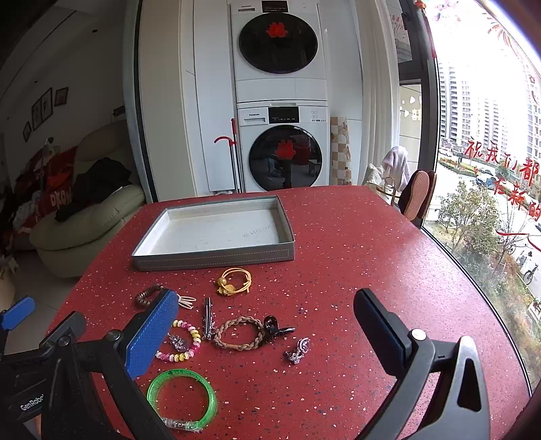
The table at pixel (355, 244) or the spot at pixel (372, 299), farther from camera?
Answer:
The table at pixel (355, 244) is further.
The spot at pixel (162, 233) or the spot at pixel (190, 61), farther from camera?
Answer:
The spot at pixel (190, 61) is further.
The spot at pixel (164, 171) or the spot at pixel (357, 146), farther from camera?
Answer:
The spot at pixel (357, 146) is further.
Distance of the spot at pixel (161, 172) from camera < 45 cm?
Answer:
No.
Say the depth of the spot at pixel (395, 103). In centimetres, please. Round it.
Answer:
83 cm, roughly.
